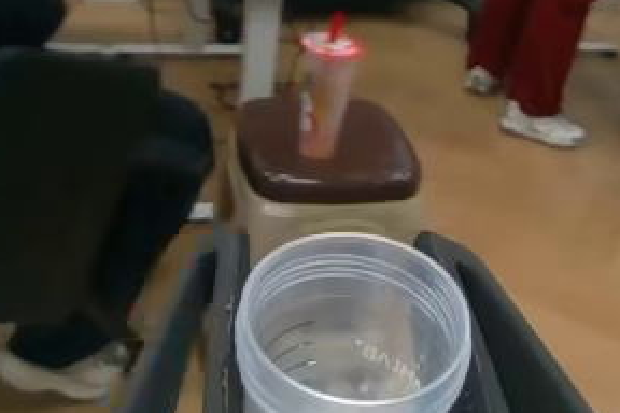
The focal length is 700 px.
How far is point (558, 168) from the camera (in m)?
2.080
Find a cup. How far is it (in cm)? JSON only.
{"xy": [332, 52], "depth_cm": 98.6}
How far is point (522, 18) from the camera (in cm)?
224.1
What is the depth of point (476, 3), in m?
2.666
